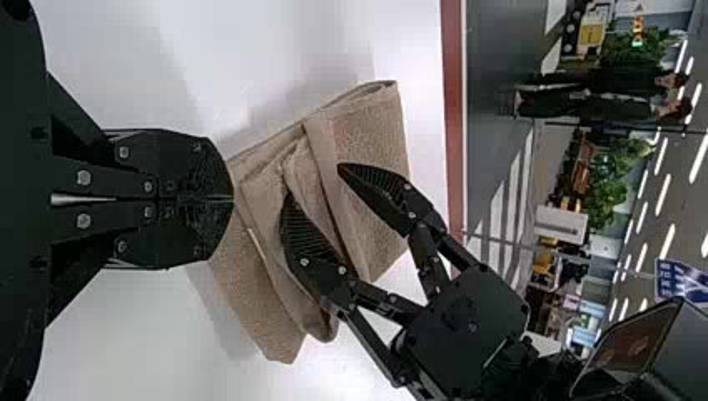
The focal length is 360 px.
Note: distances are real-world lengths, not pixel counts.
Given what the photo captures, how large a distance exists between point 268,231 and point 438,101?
366 mm

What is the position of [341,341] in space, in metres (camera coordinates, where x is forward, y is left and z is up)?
(0.414, 0.015, -0.164)

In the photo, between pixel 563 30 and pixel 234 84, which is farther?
pixel 563 30

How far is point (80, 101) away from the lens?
17.0 centimetres

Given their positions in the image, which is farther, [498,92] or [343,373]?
[498,92]

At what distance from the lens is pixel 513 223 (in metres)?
5.814

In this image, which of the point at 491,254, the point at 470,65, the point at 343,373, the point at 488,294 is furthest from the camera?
the point at 491,254

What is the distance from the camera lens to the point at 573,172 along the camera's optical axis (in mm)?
9376

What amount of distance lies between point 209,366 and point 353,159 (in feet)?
0.634

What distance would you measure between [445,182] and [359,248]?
0.331 metres

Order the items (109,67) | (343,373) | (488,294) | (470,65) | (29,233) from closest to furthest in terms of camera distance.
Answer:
(29,233), (109,67), (488,294), (343,373), (470,65)

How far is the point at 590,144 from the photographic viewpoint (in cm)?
1006.9

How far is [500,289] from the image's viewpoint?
0.743 feet

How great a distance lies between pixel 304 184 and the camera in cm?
26.9

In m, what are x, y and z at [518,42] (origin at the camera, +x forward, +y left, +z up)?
(4.256, -1.946, 1.855)

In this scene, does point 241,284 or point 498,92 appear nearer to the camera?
point 241,284

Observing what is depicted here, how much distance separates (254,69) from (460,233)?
348.4cm

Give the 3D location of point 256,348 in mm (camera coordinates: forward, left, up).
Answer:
(300, 82, -124)

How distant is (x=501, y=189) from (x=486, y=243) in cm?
76.6

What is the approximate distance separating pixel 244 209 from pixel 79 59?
0.116 m

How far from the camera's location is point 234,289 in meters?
0.254

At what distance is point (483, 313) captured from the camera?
0.712 feet

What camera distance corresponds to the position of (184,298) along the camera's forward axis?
235mm
